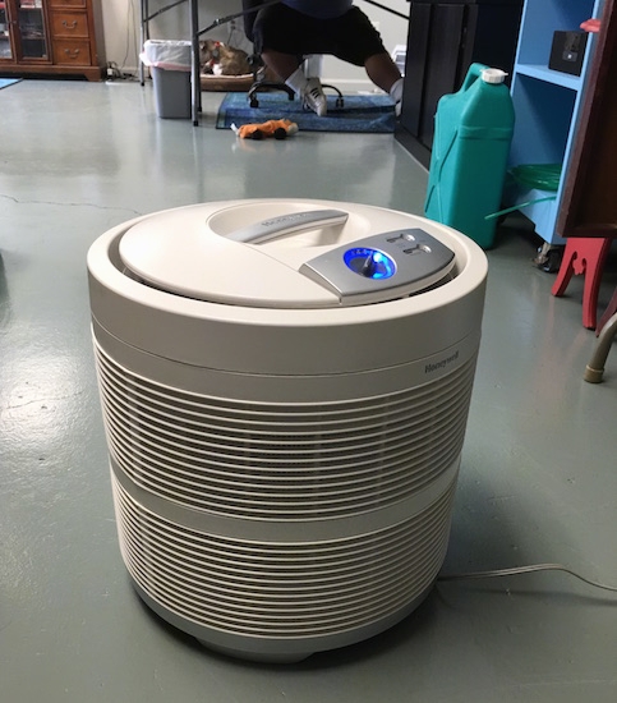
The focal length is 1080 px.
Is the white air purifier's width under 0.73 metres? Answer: yes
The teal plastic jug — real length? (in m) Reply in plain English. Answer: Somewhere around 0.40 metres.
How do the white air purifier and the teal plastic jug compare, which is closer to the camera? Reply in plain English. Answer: The closer one is the white air purifier.
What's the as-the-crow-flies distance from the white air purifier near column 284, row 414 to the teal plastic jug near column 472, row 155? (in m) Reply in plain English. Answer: Just about 1.21 metres.
